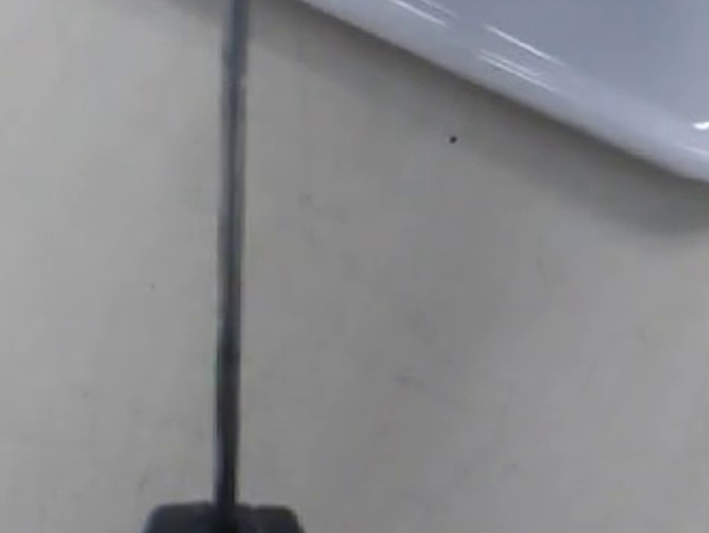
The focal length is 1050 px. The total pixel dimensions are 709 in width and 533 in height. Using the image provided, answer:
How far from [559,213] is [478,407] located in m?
0.056

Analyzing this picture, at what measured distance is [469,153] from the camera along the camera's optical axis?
283 millimetres

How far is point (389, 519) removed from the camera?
26.2cm

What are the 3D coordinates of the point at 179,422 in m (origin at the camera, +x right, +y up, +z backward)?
(-0.042, -0.037, -0.250)

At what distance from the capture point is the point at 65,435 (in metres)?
0.241

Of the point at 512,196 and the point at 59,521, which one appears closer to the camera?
the point at 59,521

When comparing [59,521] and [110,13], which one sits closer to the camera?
[59,521]

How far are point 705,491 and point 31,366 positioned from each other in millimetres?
176

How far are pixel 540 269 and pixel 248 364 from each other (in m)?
0.082

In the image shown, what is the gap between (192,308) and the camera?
0.255 meters

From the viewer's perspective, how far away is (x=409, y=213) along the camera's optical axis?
276mm

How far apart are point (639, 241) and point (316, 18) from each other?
10.4 cm

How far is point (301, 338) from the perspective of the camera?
0.861 ft

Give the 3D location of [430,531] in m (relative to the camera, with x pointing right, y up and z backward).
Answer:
(0.019, -0.066, -0.264)

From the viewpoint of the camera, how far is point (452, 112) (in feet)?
0.931

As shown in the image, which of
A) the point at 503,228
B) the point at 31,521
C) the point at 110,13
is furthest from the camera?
the point at 503,228

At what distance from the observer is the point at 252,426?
25.5 cm

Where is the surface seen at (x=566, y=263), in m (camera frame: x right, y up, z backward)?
(0.055, 0.001, -0.287)

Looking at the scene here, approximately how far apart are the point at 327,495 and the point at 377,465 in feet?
0.048

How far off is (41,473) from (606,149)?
170 mm

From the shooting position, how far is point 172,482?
0.811 feet

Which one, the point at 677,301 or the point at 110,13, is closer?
the point at 110,13

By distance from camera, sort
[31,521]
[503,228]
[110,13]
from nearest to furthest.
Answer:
[31,521], [110,13], [503,228]
